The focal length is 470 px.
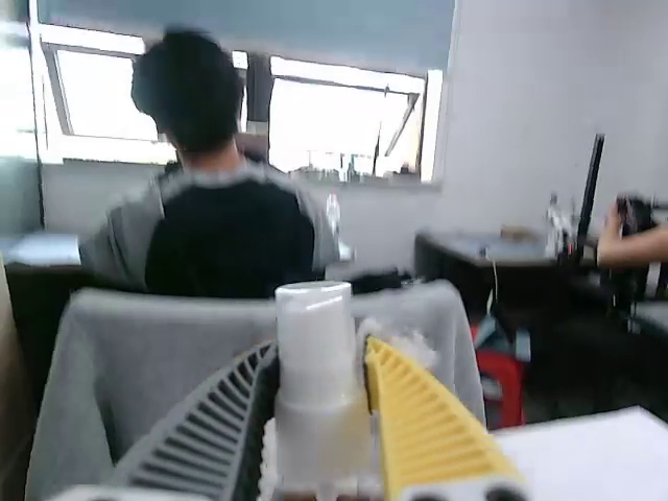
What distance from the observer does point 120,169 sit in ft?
5.782

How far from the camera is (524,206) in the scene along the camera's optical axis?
2239mm

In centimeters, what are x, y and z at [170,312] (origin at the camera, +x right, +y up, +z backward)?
(-17.3, -6.3, -49.2)

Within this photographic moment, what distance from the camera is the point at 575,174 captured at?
225.8 centimetres

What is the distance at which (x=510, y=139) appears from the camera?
85.67 inches

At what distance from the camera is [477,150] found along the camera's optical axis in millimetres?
2151

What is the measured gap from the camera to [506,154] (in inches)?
85.98

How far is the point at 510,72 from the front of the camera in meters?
2.113

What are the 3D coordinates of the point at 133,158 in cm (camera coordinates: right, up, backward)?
(-76.3, 35.3, -177.7)

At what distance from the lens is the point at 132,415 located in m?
0.493

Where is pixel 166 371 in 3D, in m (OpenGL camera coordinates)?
(-0.176, -0.123, -0.491)

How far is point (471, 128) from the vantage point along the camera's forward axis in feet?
6.967

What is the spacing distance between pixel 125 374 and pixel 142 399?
3.1 centimetres
